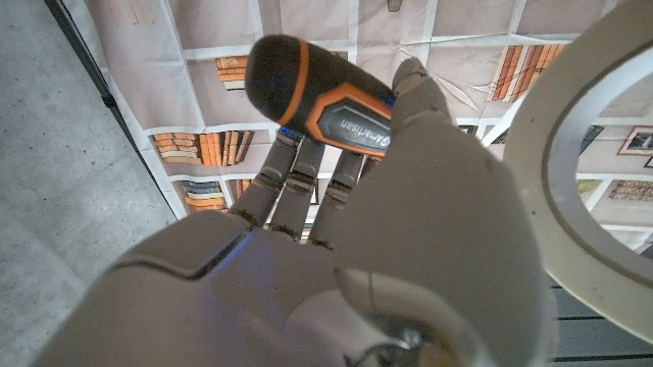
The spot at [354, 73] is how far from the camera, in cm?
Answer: about 11.2 cm
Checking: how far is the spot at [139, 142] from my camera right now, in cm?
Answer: about 60.5 cm
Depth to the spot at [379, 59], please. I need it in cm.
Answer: about 48.5 cm
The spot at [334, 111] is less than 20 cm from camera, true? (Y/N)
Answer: Y
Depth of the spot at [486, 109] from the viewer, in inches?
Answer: about 21.1 in
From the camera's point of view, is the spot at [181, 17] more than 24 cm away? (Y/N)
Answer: Y
